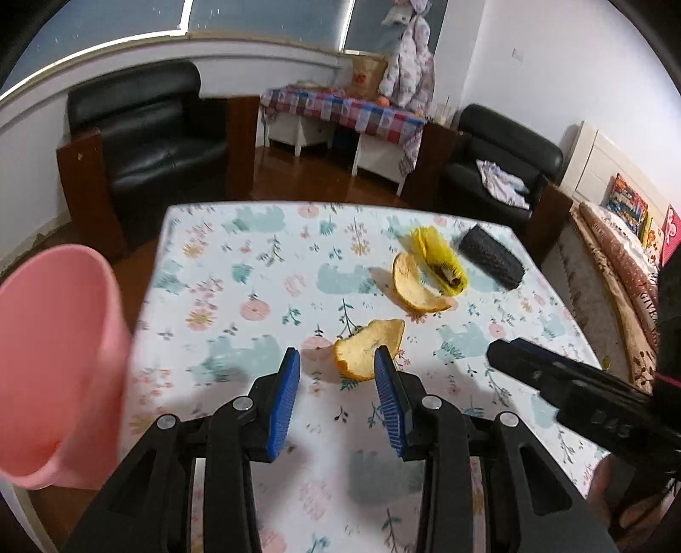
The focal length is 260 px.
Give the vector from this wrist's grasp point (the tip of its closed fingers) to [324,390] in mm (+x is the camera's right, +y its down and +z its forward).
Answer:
(-9, 33, 35)

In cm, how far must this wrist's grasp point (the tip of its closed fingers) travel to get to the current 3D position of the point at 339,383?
5.1

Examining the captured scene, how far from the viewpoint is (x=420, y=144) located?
1.261 meters

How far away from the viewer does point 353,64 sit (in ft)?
4.666

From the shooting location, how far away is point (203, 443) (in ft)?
0.212

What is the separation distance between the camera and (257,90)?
153.3 cm

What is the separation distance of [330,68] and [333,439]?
2.803 meters

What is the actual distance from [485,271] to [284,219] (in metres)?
0.255

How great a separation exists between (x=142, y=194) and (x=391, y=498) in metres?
1.108

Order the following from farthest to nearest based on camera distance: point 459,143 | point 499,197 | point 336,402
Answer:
point 459,143 → point 499,197 → point 336,402

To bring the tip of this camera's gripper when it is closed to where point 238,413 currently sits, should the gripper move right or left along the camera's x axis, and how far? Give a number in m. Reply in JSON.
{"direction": "left", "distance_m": 0.032}

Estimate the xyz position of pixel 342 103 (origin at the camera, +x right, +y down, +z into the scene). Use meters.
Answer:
(0.021, -1.202, 1.390)

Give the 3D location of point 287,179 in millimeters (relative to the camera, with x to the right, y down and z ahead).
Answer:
(-321, -679, 1513)

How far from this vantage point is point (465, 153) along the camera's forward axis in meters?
1.430

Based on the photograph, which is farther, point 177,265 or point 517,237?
point 517,237

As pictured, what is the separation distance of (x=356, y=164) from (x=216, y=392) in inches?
70.38

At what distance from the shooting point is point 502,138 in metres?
1.318

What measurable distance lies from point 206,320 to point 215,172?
3.487ft

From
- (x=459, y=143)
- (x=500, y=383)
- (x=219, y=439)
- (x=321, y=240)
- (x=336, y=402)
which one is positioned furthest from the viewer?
(x=459, y=143)

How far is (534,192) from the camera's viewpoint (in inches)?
45.83

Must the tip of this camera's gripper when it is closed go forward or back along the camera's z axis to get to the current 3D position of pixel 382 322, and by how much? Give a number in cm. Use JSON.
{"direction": "forward", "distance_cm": 6.3}

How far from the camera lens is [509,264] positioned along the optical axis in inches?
11.63

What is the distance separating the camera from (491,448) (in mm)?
62

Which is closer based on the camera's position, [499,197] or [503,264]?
[503,264]

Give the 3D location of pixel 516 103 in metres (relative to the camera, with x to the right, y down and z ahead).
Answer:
(1.300, -1.367, 1.224)

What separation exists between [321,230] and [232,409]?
0.237 m

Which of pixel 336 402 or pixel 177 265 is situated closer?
pixel 336 402
